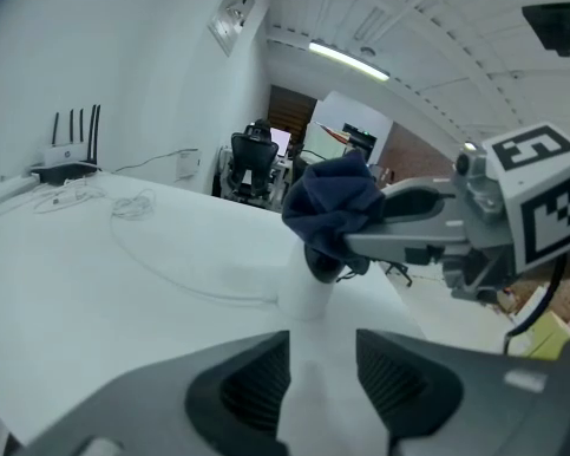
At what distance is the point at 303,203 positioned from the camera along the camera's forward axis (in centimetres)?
14.5

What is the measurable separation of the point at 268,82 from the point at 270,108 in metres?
1.182

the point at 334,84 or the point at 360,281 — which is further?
the point at 334,84

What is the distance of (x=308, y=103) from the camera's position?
4.532m

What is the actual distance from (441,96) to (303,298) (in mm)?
3853

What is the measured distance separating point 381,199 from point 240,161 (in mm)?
2006

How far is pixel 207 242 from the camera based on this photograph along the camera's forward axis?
31.9cm

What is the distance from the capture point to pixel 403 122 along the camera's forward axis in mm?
3000

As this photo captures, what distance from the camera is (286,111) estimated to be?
15.727ft

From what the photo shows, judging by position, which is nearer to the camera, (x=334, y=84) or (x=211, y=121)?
(x=211, y=121)

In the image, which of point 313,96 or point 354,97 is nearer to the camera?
point 354,97

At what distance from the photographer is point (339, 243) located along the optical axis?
14.7 centimetres

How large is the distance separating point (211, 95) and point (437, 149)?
470.1 centimetres

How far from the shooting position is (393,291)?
0.315 meters

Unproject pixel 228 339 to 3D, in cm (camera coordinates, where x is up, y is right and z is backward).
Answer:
(-11.5, -6.3, -16.5)

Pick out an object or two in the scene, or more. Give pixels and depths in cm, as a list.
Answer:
- dark blue cloth (329, 209): 13.2 cm

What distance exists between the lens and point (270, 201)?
2.556m

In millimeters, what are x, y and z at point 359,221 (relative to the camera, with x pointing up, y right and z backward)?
(6, 57, -128)
